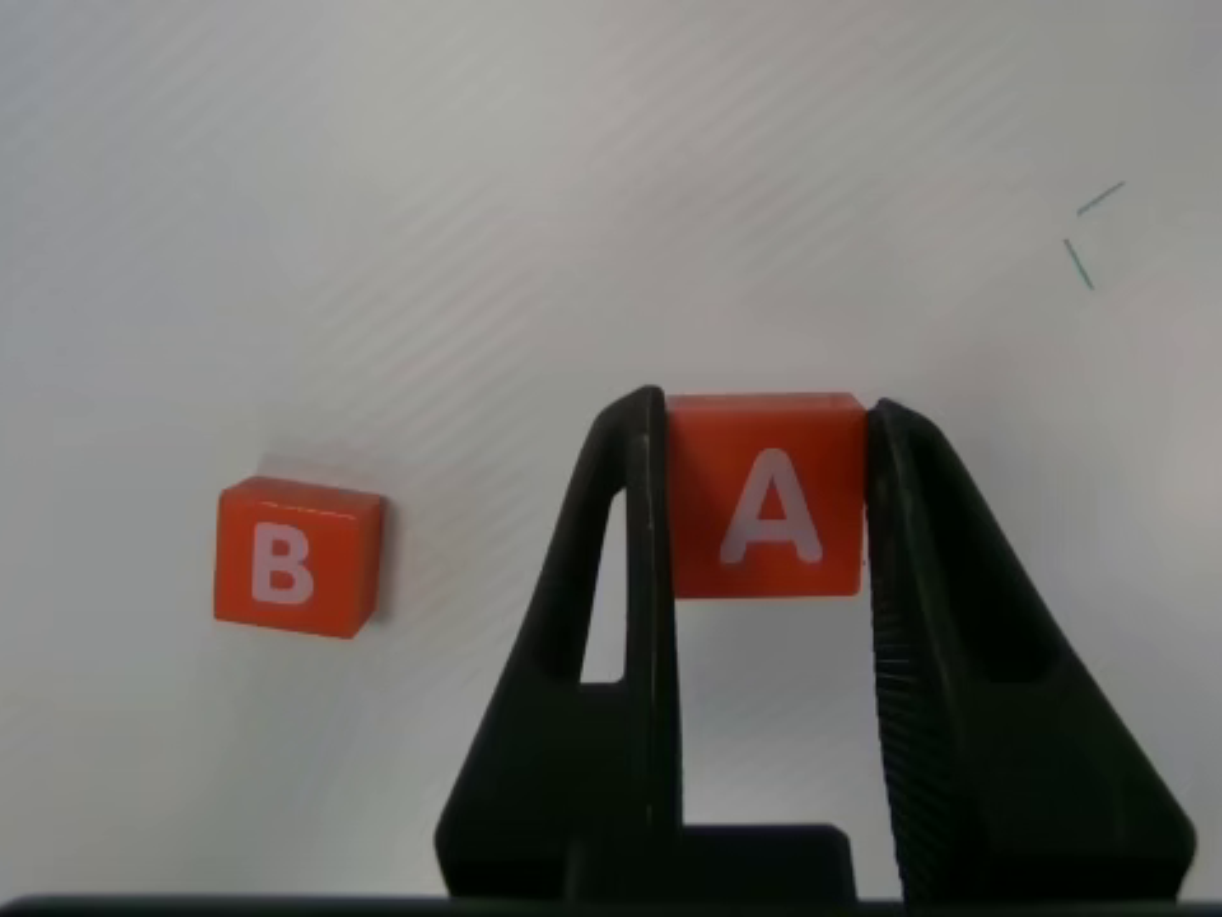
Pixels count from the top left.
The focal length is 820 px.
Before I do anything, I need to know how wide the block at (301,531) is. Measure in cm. 3.3
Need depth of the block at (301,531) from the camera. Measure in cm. 17.1
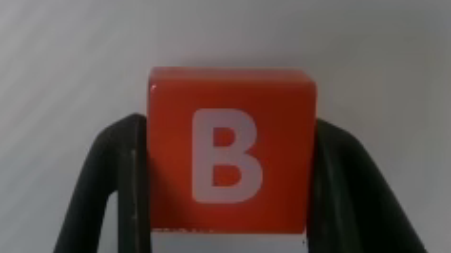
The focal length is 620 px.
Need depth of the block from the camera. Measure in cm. 11.1
